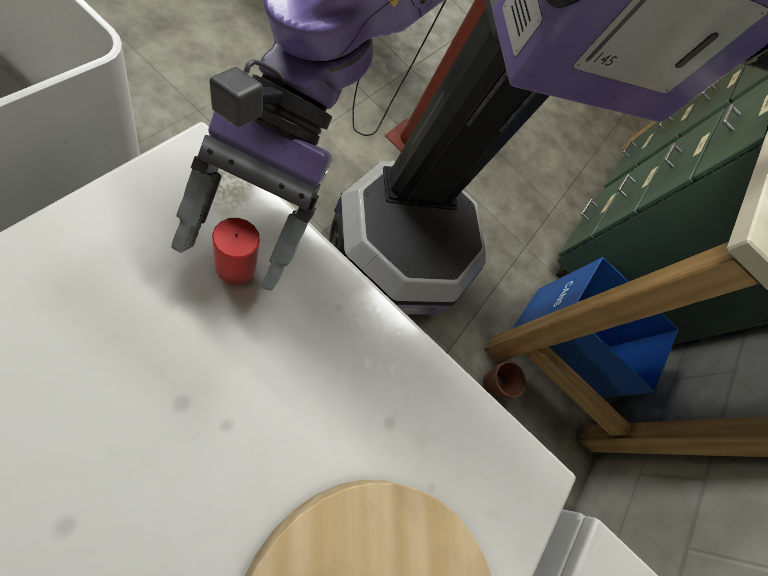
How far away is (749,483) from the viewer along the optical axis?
1.017 m

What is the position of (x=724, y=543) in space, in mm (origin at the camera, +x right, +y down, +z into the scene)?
(805, 604, 961)

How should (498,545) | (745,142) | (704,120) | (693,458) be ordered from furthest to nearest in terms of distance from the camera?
(704,120) > (693,458) > (745,142) > (498,545)

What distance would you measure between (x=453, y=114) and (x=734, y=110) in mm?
944

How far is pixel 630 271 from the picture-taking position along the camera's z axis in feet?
4.814

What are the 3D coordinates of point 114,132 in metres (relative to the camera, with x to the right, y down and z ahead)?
(-0.349, -0.201, 0.526)

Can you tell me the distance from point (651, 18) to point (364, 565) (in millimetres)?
714

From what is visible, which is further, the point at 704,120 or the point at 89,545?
the point at 704,120

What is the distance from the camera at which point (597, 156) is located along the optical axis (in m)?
2.105

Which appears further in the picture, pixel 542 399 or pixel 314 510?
pixel 542 399

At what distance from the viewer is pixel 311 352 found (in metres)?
0.417

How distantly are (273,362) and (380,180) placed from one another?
0.969m

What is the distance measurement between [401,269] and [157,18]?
4.338ft

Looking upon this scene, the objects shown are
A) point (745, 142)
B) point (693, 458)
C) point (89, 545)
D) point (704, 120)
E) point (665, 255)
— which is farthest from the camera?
point (704, 120)

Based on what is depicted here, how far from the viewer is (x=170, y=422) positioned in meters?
0.355

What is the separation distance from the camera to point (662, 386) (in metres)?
1.497

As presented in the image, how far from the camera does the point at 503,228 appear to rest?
1717 mm

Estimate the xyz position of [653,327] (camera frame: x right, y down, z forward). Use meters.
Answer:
(0.953, 0.140, 1.438)

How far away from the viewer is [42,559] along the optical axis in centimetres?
29.9

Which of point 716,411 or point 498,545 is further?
point 716,411

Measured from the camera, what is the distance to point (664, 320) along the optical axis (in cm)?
139.0

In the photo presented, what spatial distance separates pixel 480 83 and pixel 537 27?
0.297 m

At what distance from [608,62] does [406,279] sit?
716mm
